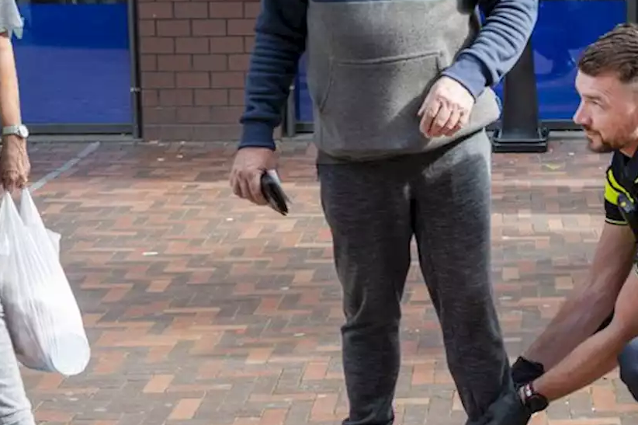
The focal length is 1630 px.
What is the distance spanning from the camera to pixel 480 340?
4.16m

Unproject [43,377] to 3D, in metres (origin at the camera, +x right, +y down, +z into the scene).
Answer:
(-0.99, 0.59, 5.85)

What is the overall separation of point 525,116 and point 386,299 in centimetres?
683

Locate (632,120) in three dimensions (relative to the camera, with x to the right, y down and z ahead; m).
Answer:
(0.76, -0.22, 3.90)

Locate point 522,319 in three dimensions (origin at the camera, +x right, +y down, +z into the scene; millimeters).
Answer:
(810, 426, 6438)

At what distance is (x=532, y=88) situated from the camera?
35.4 feet

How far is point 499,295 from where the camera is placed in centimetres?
679

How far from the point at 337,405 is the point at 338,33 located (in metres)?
1.72

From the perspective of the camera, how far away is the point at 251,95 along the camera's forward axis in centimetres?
427

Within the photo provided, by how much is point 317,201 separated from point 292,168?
51.7 inches

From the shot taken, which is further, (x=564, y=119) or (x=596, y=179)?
(x=564, y=119)

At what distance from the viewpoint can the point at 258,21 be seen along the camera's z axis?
4.37 metres

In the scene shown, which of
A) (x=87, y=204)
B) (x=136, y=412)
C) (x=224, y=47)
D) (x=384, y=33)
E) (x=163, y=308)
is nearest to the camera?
(x=384, y=33)

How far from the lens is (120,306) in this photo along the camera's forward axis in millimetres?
6943

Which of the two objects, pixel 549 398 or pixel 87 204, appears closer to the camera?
pixel 549 398

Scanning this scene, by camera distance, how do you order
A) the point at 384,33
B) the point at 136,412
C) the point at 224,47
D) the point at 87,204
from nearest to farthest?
the point at 384,33 → the point at 136,412 → the point at 87,204 → the point at 224,47

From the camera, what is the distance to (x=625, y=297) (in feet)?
13.0

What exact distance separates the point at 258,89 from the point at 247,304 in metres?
2.69

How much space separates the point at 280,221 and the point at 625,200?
466 centimetres

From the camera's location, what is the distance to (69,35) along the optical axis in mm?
12050

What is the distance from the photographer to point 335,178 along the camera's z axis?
13.5ft

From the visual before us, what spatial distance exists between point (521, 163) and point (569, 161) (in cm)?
33

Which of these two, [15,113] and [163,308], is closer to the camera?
[15,113]
